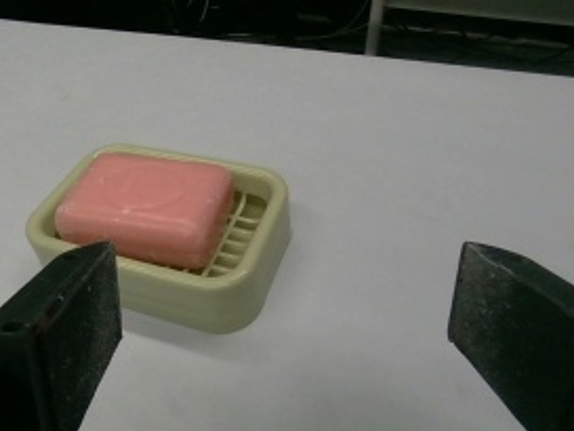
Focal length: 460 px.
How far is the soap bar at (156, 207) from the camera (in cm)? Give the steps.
Physical size ≈ 7.6 cm
Edge pixels: (70, 190), (223, 221)
Size in pixels = √((223 - 70)² + (221 - 190)²) = 156 px
Depth = focal length × physical size / size in pixels = 460 × 7.6 / 156 = 22.4 cm
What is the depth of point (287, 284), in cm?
23.2
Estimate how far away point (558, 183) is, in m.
0.268
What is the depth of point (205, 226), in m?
0.207
